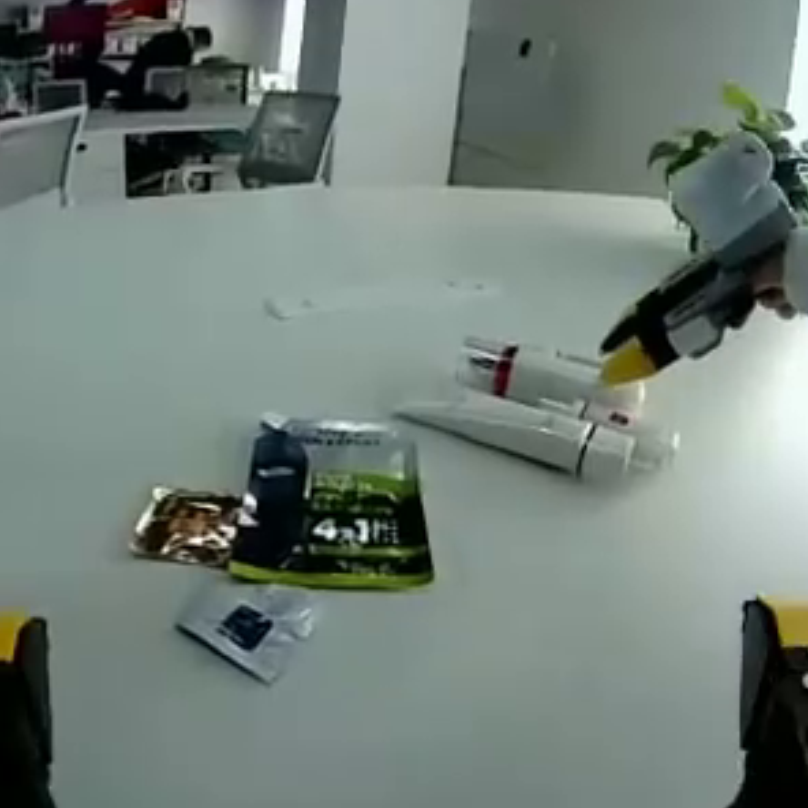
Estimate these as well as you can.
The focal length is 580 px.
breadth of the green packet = 116 mm
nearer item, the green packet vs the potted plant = The green packet
